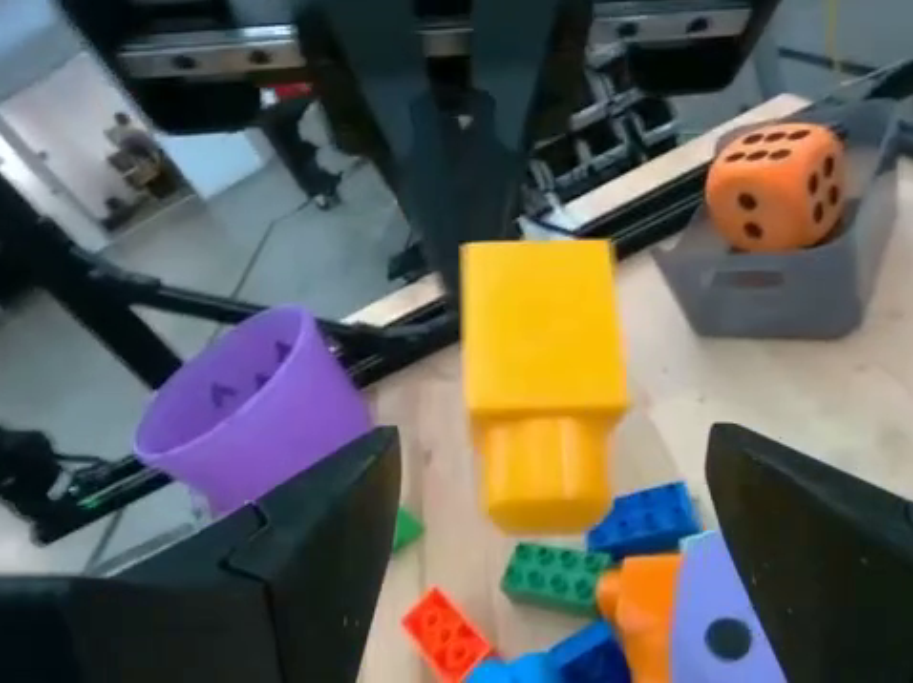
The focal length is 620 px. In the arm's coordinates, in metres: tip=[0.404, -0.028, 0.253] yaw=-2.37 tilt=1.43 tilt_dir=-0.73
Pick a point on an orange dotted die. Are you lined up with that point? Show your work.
Orange dotted die: at (776, 184)
Going straight down, the gripper lands at: (566, 476)
Offset right in the image ≈ 0.157 m
Offset up in the image ≈ 0.377 m
Image right, in the arm's axes = (cos(yaw), sin(yaw)) = (cos(-2.37), sin(-2.37)) = (-0.717, -0.697)
Image up, in the arm's axes = (-sin(yaw), cos(yaw)) = (0.697, -0.717)
Move = offset right × image right + offset up × image up = 0.157 × (-0.717, -0.697) + 0.377 × (0.697, -0.717) = (0.150, -0.380) m
Goal = tip + move = (0.404, -0.028) + (0.150, -0.380) = (0.554, -0.408) m
Length of the move = √(0.150² + (-0.380)²) = 0.409 m
Lined up (within 0.02 m)? 0.409 ≥ 0.02, so no
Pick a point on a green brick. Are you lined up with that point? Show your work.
Green brick: at (551, 577)
Going straight down, the gripper lands at: (566, 476)
Offset right in the image ≈ -0.079 m
Offset up in the image ≈ 0.157 m (as if seen from straight overhead; perspective puts the point's pixel below the landing spot)
Image right, in the arm's axes = (cos(yaw), sin(yaw)) = (cos(-2.37), sin(-2.37)) = (-0.717, -0.697)
Image up, in the arm's axes = (-sin(yaw), cos(yaw)) = (0.697, -0.717)
Move = offset right × image right + offset up × image up = -0.079 × (-0.717, -0.697) + 0.157 × (0.697, -0.717) = (0.166, -0.058) m
Goal = tip + move = (0.404, -0.028) + (0.166, -0.058) = (0.570, -0.086) m
Length of the move = √(0.166² + (-0.058)²) = 0.176 m
Lined up (within 0.02 m)? 0.176 ≥ 0.02, so no
